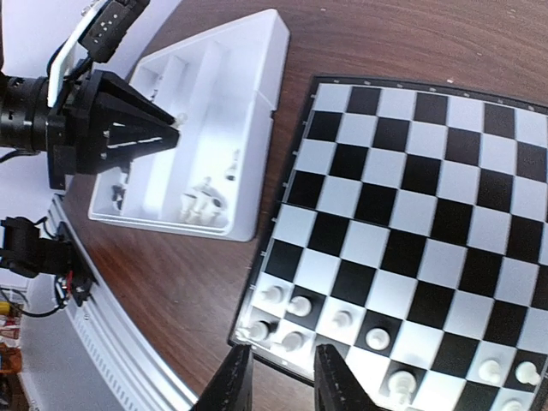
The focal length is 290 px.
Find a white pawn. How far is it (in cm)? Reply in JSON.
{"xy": [300, 307], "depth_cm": 22.1}
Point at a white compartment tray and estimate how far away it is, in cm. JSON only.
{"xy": [216, 80], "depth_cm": 36.8}
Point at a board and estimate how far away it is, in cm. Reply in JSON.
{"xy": [408, 226], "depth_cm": 20.6}
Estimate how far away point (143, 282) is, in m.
0.336
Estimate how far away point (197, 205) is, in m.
0.306
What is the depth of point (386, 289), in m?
0.201
